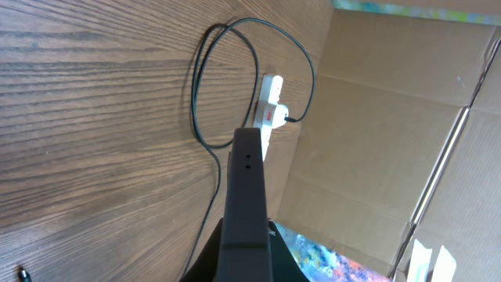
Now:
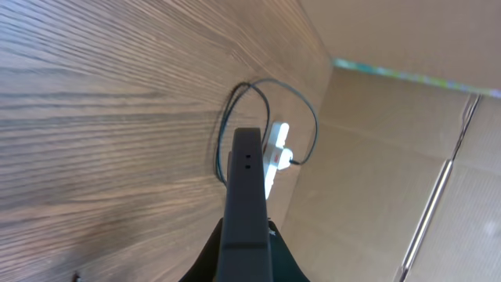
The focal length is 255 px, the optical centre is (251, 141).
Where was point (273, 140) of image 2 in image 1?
[265, 96]
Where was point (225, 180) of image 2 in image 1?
[206, 144]
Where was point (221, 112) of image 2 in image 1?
[192, 61]
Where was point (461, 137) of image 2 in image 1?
[481, 80]
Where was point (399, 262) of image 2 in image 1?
[407, 218]
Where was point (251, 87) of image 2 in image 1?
[230, 30]
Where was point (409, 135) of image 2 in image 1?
[420, 82]
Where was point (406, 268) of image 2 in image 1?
[415, 223]
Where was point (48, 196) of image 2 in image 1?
out of view
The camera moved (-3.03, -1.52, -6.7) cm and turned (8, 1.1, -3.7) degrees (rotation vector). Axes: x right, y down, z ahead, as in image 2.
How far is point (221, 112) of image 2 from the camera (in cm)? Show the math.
Same point in image 1: (192, 61)
Lens distortion: small
Without the rotation = (192, 61) rotated by (-8, -1.1, 3.7) degrees = (193, 95)
Shift in x = 193 - 221 = -28 px
Pixels from centre = 193 - 251 = -58 px
Depth = (focal length · move right - pixels from centre · move ahead) / shift = (255 · (-3.03) - (-58) · (-6.7)) / (-28) = (-772.65 - 388.6) / (-28) = -1161.25 / (-28) = 41.5 cm
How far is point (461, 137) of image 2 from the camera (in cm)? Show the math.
Same point in image 1: (481, 80)
Lens distortion: small
Without the rotation = (481, 80) rotated by (-8, -1.1, 3.7) degrees = (470, 131)
Shift in x = 470 - 461 = 9 px, too small to triangulate
Estimated depth ≈ 77.0 cm
